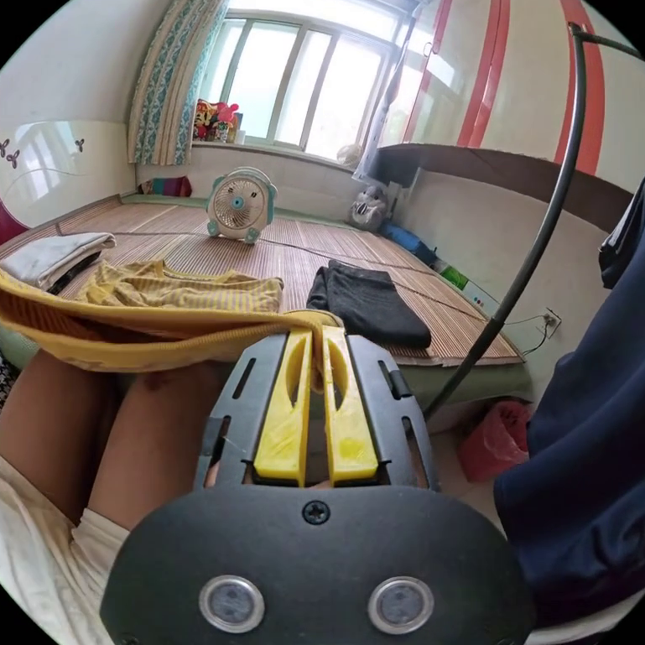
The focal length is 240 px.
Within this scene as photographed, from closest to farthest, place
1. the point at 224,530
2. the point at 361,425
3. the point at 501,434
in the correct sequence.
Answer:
the point at 224,530, the point at 361,425, the point at 501,434

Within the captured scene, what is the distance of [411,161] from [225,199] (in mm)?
1508

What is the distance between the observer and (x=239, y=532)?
0.124 ft

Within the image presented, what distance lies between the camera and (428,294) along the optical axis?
3.290 ft

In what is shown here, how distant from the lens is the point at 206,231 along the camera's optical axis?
1.049 m

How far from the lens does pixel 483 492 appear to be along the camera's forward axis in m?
0.800

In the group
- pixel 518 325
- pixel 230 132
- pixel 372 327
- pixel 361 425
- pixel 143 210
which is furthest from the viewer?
pixel 230 132

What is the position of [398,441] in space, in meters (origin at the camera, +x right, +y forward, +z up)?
(0.023, 0.064, -0.036)

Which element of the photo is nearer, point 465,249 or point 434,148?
point 434,148

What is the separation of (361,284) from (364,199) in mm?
1462

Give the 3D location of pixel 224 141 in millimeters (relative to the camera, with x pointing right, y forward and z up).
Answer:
(-850, 1593, 1572)

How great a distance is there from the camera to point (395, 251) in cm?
153.8

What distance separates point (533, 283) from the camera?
36.88 inches

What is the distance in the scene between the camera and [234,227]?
98.7cm

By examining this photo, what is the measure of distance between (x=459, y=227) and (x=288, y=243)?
1.212 meters

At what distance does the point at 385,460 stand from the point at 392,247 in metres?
1.755

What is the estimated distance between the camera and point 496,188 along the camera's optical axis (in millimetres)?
1112

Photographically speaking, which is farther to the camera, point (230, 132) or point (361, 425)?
point (230, 132)

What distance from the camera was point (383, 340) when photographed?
1.998ft

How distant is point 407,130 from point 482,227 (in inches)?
30.63

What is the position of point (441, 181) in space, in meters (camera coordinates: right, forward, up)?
(0.958, 1.578, 1.154)

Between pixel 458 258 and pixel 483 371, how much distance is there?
106.8 centimetres
